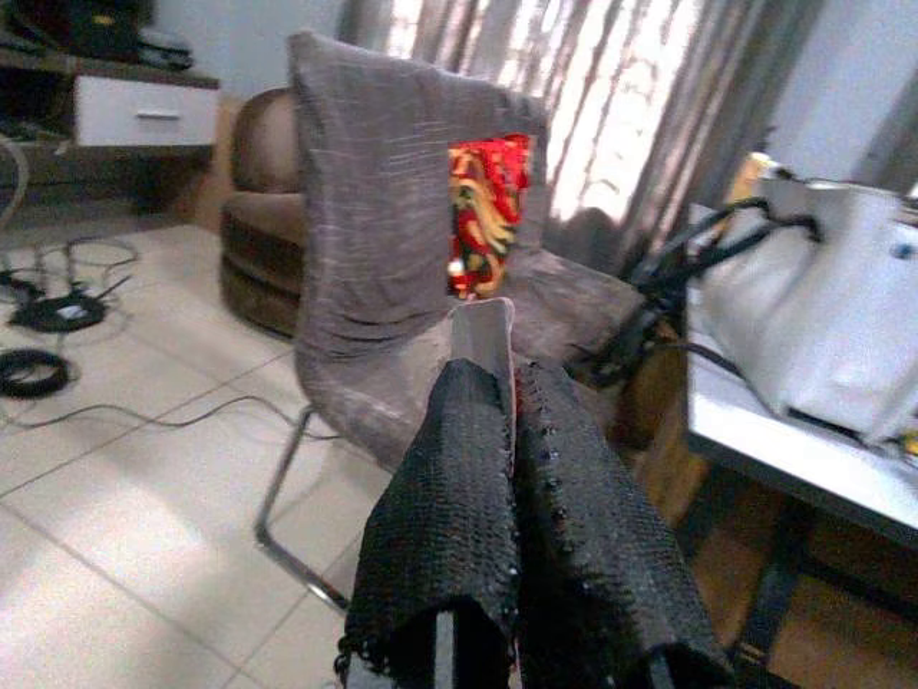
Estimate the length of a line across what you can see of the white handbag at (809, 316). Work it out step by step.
Real span ≈ 19.3 cm
Endpoints: (809, 183), (809, 415)
Apparent span = 415 − 183 = 232 px
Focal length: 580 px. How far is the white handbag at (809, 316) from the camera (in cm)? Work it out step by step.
Distance = focal length × real span ÷ apparent span = 580 × 19.3 ÷ 232 = 48.2 cm
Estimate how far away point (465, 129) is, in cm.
117.2
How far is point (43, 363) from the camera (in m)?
1.31
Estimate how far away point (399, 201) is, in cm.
96.4
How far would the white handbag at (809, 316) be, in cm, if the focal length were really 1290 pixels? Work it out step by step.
Distance = focal length × real span ÷ apparent span = 1290 × 19.3 ÷ 232 = 107.3 cm
